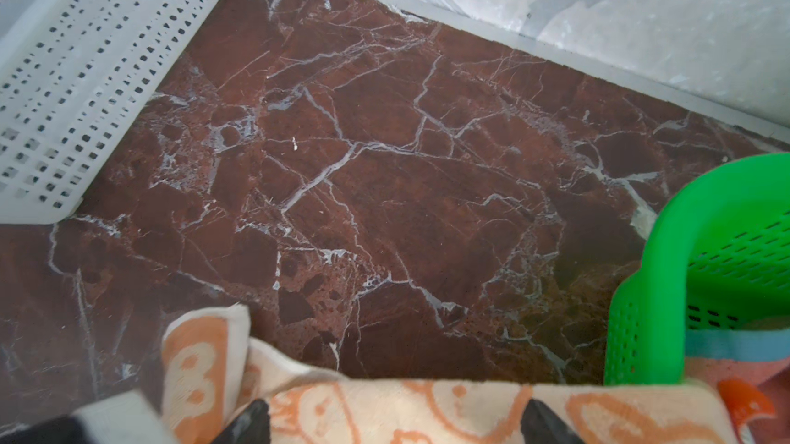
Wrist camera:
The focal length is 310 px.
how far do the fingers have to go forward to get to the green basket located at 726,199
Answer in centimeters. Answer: 6.4 cm
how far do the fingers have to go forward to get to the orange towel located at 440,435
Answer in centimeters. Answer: 3.0 cm
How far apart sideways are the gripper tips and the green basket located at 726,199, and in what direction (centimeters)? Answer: right by 14.7 cm
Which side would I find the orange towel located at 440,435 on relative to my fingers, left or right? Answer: right
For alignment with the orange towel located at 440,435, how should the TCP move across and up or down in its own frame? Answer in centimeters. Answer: right by 2.4 cm / down by 5.7 cm
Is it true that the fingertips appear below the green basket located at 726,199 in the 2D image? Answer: yes
